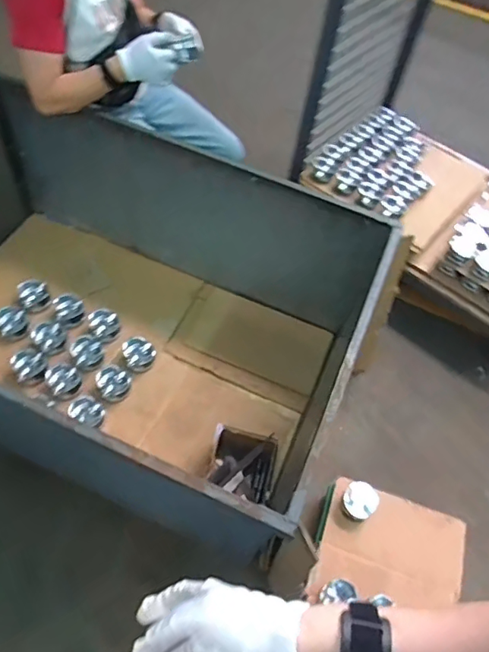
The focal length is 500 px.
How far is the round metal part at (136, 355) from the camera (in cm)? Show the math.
Edges: (138, 336), (138, 373)
Physical span ~ 10.1 cm
Apparent span = 373 - 336 = 37 px
Distance from the camera = focal length * physical span / apparent span = 500 * 10.1 / 37 = 136.5 cm
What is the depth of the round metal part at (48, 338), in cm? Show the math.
Edges: (30, 337), (67, 337)
Physical span ~ 10.2 cm
Apparent span = 67 - 30 = 37 px
Distance from the camera = focal length * physical span / apparent span = 500 * 10.2 / 37 = 137.8 cm
